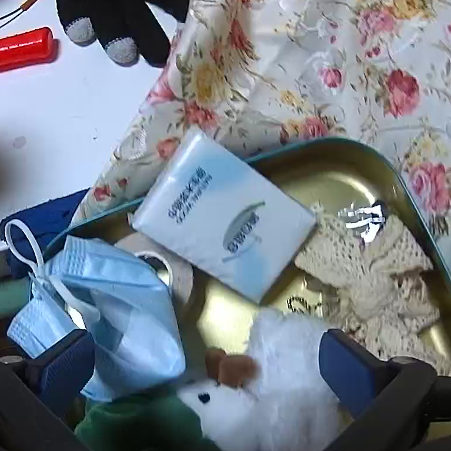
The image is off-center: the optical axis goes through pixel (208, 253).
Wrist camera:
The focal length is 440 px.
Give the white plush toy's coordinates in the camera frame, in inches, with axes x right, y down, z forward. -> 1.0, 2.4, 6.3
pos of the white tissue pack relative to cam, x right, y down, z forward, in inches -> 0.2, -0.3, 7.4
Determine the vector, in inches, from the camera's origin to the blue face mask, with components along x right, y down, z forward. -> -1.4, 1.2, 6.5
